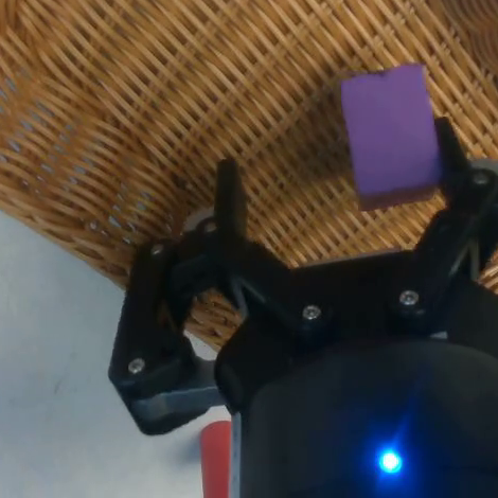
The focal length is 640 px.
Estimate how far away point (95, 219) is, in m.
0.243
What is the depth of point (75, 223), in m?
0.237
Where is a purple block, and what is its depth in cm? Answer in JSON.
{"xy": [386, 105], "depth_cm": 19.7}
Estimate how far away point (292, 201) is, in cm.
29.6
